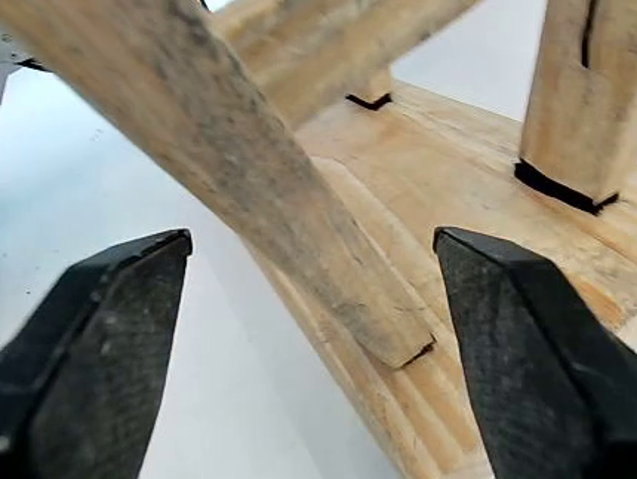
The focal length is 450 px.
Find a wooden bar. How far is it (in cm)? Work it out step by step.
Position in the image: (172, 89)
Endpoints: (111, 121), (205, 16)
Apparent size = √((205 - 111)² + (121 - 16)²) = 141 px
True size ≈ 2.1 cm
Depth = focal length × true size / apparent size = 450 × 2.1 / 141 = 6.7 cm
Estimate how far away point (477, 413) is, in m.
0.081
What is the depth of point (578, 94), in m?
0.160
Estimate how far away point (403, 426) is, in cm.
14.1
